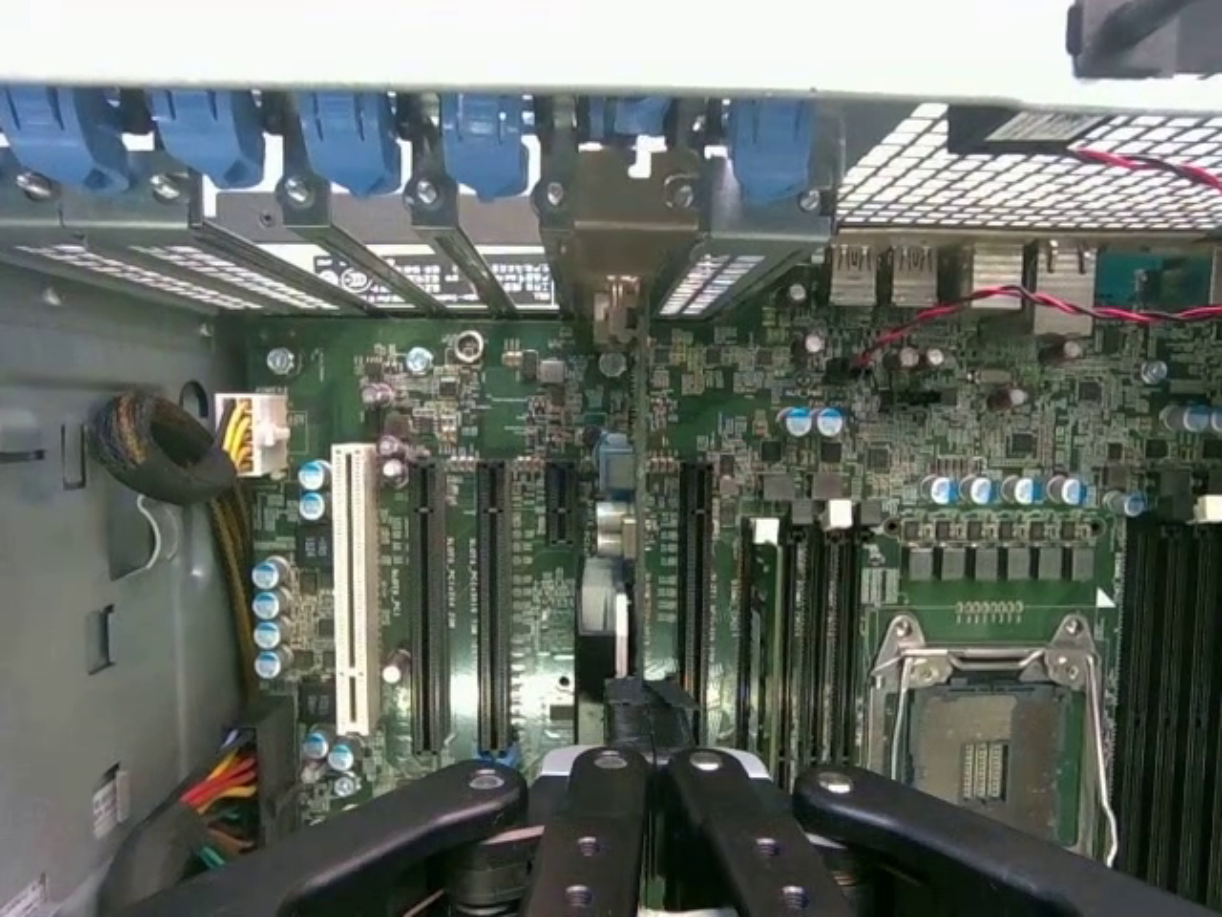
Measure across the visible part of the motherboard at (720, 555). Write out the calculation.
Real span ≈ 27.4 cm
Endpoints: (256, 532), (1124, 575)
Span in the image = √((1124 - 256)² + (575 - 532)²) = 869 px
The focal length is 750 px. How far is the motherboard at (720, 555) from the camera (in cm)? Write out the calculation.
Distance = focal length · real span / span in the image = 750 · 27.4 / 869 = 23.6 cm
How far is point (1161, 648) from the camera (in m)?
0.24
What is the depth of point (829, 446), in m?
0.23
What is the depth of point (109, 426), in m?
0.16
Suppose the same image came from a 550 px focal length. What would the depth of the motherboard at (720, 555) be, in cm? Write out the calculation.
Distance = focal length · real span / span in the image = 550 · 27.4 / 869 = 17.3 cm
